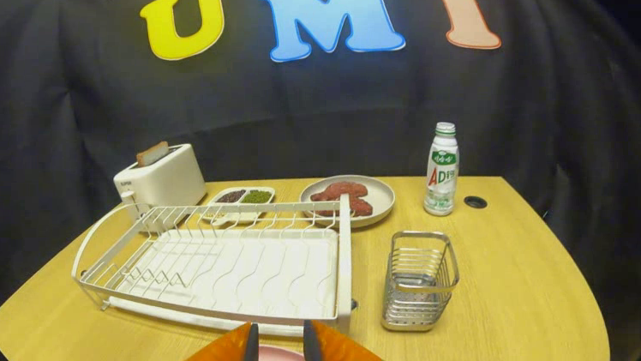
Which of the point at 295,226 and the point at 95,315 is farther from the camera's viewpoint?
the point at 295,226

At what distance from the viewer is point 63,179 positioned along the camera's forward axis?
2.243 ft

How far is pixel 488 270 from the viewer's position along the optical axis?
0.360m

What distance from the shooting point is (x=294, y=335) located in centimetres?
27.3

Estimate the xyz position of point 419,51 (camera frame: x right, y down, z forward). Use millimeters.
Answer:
(252, -367, 595)

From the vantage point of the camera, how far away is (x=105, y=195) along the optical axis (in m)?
0.836

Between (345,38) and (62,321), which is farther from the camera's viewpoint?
(345,38)

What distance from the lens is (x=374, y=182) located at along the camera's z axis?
65.1cm

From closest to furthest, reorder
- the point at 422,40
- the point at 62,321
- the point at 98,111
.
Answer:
the point at 62,321, the point at 422,40, the point at 98,111

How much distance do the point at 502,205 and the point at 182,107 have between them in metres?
0.882

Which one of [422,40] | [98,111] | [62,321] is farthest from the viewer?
[98,111]

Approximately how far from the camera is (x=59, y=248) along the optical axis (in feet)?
2.158

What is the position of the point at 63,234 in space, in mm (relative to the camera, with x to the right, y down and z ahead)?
(-919, 190, 680)

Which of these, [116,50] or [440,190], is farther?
[116,50]

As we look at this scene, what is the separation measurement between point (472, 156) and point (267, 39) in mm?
635

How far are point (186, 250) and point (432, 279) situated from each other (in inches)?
16.98

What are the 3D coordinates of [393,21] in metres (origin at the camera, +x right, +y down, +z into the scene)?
(0.193, -0.451, 0.565)

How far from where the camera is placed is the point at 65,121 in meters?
0.661

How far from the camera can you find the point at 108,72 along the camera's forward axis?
66.5 cm

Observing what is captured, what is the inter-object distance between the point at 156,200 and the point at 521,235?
2.433 ft

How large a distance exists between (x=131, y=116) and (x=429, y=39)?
0.903 meters

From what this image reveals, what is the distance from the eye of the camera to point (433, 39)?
571 mm

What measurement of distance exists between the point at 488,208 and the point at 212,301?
57.3cm
